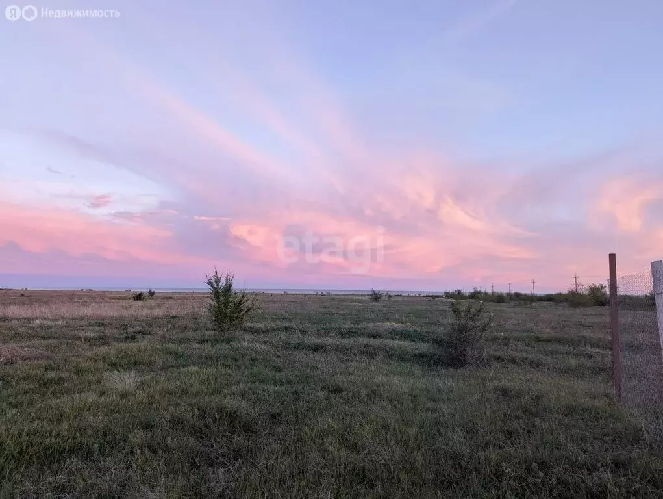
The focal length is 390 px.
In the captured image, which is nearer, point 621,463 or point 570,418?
point 621,463

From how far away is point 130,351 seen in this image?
10.2 metres

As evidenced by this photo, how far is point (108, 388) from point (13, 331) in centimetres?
998

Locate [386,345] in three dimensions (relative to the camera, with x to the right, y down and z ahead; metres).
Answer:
(1.76, 3.08, 12.33)

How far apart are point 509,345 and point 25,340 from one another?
16.1 metres

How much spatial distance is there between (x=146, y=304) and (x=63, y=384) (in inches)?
1052

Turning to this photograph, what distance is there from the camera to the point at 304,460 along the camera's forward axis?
14.1 ft

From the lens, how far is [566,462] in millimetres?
4316

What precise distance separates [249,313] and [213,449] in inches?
658

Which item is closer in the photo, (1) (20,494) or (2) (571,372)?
(1) (20,494)

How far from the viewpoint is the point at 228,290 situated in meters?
15.7

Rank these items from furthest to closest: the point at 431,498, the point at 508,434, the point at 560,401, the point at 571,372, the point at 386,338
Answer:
the point at 386,338 → the point at 571,372 → the point at 560,401 → the point at 508,434 → the point at 431,498

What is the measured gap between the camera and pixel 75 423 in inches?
206

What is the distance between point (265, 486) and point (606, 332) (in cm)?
1931

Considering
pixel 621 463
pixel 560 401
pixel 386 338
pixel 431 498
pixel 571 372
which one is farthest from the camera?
pixel 386 338

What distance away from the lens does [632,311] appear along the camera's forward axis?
6.69 m

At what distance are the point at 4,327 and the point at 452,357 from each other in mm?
16337

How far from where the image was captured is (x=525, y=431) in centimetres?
525

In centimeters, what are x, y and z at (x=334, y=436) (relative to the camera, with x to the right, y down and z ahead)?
(3, 241, 497)

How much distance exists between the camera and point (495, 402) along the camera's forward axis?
6.50m

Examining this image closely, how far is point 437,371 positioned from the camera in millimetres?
9516

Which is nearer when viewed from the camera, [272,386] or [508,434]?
[508,434]

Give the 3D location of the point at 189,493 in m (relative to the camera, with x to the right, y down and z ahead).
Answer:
(-1.36, 2.34, 3.71)
